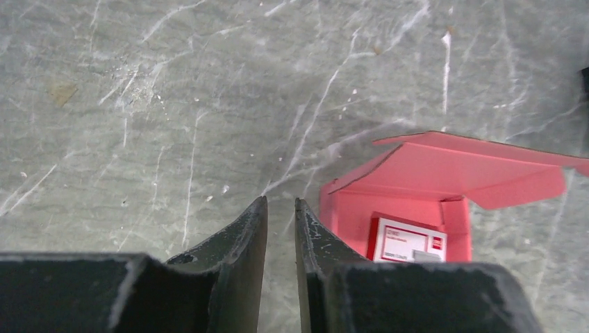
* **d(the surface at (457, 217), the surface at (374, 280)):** 27.2 cm
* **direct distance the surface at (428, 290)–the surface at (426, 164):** 15.9 cm
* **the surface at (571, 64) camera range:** 37.5 cm
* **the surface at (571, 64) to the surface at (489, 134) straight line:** 18.3 cm
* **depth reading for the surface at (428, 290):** 3.2 cm
